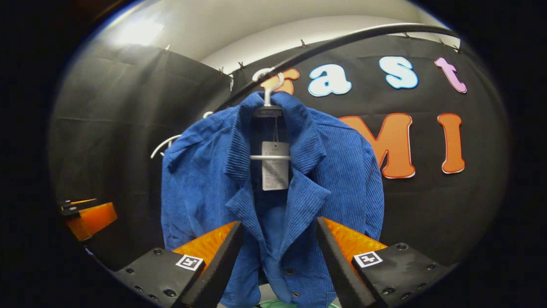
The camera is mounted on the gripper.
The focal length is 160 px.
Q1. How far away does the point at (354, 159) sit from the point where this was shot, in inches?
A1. 9.1

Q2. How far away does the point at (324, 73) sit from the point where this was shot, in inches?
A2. 30.5

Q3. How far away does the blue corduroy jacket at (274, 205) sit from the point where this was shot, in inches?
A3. 10.9

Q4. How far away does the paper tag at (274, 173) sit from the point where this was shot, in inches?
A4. 10.7

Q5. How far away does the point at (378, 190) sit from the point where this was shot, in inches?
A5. 8.9

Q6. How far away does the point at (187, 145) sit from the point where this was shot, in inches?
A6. 9.8

